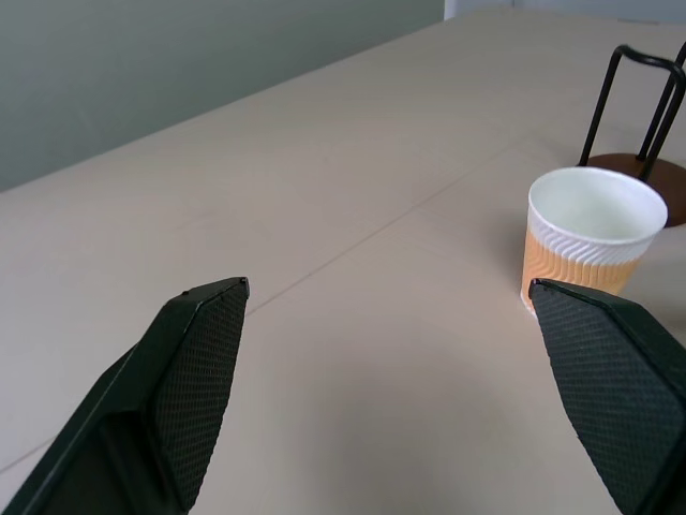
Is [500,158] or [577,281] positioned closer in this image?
[577,281]

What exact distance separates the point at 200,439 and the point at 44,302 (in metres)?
0.405

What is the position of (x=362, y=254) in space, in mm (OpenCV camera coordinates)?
(17, -5, 371)

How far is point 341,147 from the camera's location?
51.0 cm

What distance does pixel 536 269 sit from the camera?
26.6cm

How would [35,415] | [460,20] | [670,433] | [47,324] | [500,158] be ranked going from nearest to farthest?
[670,433] → [35,415] → [47,324] → [500,158] → [460,20]

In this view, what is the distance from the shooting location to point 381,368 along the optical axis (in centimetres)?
28.6

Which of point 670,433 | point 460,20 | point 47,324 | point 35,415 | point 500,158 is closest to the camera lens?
point 670,433

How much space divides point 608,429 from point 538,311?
0.033 metres

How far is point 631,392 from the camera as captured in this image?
6.7 centimetres

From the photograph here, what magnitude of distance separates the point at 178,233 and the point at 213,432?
389mm

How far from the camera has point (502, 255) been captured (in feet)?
1.133

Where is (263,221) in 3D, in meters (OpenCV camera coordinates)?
(-0.081, -0.040, 0.426)

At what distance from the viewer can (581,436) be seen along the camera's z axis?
8.1cm

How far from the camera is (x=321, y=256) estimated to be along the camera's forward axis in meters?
0.377

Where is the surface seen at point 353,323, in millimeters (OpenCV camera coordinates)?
(7, 47, 318)

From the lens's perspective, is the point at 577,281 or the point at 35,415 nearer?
the point at 577,281

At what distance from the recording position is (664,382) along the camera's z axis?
0.061 metres

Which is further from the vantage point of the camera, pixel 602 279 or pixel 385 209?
pixel 385 209

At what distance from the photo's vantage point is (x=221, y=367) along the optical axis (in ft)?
0.280

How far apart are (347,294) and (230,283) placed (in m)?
0.247

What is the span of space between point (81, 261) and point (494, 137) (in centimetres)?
46.4

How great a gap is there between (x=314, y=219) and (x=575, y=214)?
0.749 ft
